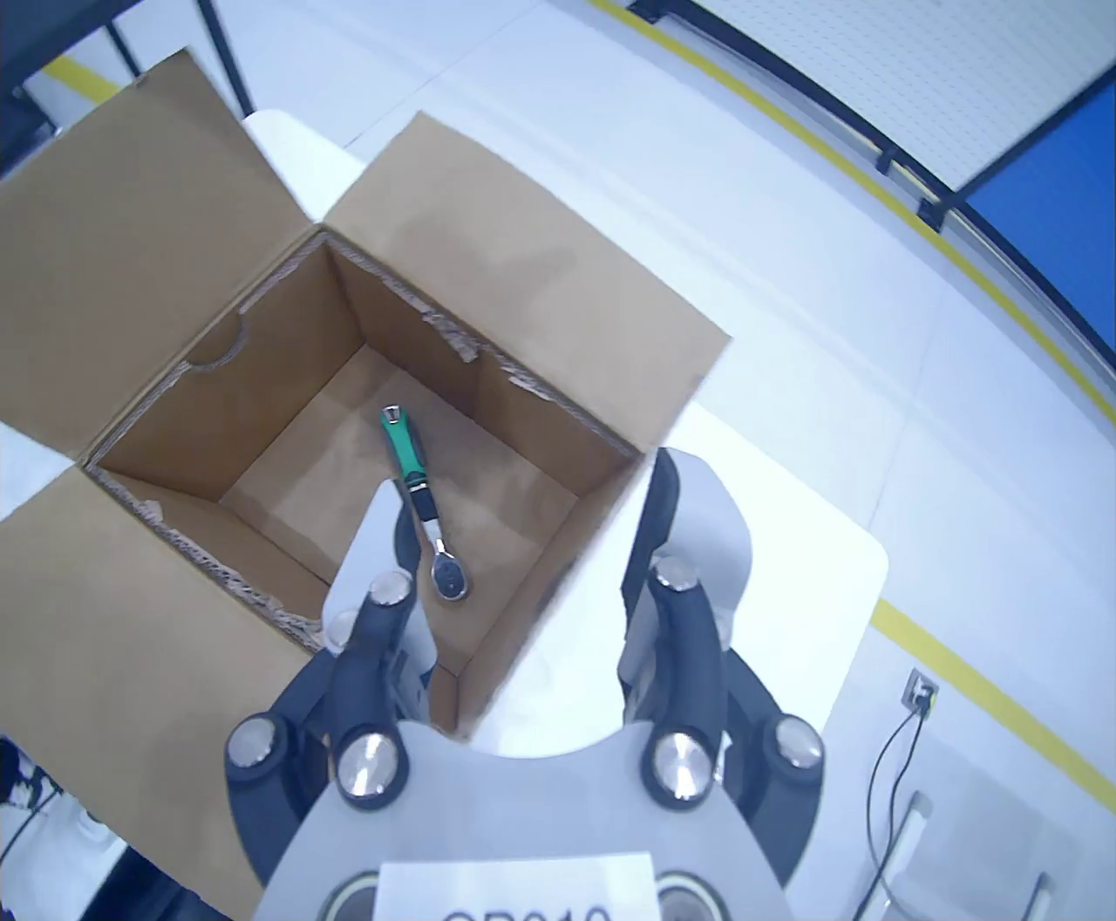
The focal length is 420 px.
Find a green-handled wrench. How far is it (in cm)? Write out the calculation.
Position in the image: (447, 574)
Endpoints: (390, 406), (457, 600)
Size in the image = √((457 − 390)² + (600 − 406)²) = 205 px
Physical size ≈ 19.8 cm
Depth = focal length × physical size / size in the image = 420 × 19.8 / 205 = 40.6 cm
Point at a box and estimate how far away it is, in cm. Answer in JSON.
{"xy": [214, 350], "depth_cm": 28.4}
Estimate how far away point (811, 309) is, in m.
1.457
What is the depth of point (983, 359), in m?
1.573
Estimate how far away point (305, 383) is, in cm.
39.6
